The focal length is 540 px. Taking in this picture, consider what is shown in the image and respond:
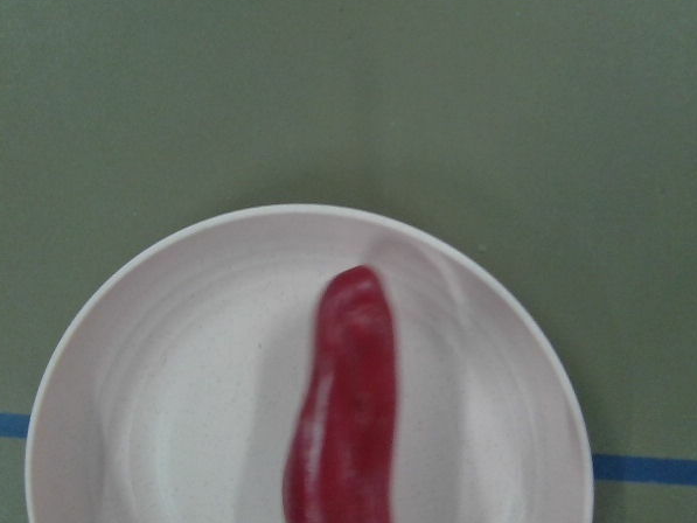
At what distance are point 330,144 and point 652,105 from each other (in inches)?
4.66

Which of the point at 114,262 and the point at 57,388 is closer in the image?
the point at 57,388

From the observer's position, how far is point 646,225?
0.201m

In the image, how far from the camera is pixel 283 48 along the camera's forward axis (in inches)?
8.15

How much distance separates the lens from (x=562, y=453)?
18.9 centimetres

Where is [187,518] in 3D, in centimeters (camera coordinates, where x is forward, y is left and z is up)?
(21.5, 6.4, -10.3)

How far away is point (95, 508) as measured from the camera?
0.687 feet

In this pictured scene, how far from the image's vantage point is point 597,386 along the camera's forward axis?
20.6 cm

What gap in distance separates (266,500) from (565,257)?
14.9 centimetres

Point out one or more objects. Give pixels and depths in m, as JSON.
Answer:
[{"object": "chili", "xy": [346, 416], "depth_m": 0.196}]

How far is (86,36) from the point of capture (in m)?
0.213

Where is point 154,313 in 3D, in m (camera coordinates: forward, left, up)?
(0.202, 0.072, -0.019)

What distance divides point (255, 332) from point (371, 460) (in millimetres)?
65

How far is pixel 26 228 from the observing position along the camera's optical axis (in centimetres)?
22.0

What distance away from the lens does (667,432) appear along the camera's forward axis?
0.674 ft

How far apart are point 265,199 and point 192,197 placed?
3.0 cm
